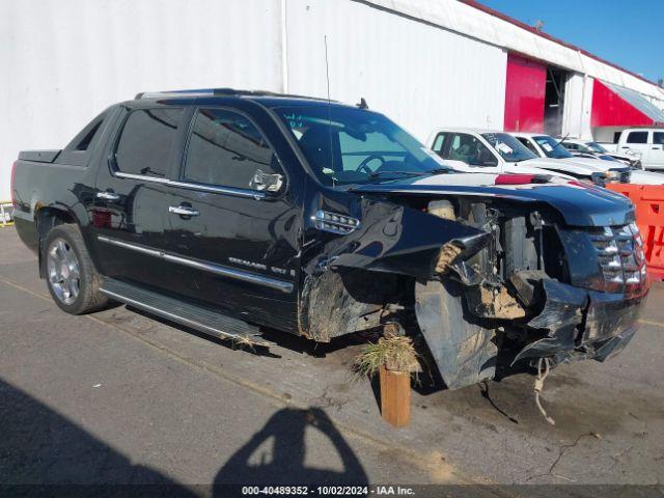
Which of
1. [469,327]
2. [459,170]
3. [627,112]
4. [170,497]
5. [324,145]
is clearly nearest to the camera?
[170,497]

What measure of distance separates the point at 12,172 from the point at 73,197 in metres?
1.49

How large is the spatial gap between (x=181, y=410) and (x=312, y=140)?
1920mm

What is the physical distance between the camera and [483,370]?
333 centimetres

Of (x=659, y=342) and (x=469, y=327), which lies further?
(x=659, y=342)

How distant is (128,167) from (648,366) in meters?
4.33

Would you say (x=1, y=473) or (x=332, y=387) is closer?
(x=1, y=473)

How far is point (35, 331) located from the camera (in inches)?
194

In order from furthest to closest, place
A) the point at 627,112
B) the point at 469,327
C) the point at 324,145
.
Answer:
1. the point at 627,112
2. the point at 324,145
3. the point at 469,327

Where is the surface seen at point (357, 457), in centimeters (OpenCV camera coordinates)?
(14, 111, 302)

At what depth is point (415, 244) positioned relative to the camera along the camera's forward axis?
9.32ft

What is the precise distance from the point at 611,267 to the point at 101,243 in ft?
12.6

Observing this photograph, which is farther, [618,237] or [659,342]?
[659,342]

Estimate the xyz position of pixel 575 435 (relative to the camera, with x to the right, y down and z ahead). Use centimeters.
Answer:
(141, 108, 328)

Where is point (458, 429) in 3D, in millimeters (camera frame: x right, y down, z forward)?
(742, 1060, 3340)

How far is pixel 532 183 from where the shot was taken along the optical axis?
3385 mm

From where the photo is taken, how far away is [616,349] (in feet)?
10.9

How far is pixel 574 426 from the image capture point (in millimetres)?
3375

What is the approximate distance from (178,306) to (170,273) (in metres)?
0.25

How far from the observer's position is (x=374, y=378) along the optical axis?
3980 mm

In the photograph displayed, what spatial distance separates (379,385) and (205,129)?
2168 millimetres

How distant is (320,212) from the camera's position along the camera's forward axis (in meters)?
3.33

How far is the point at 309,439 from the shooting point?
10.5 feet
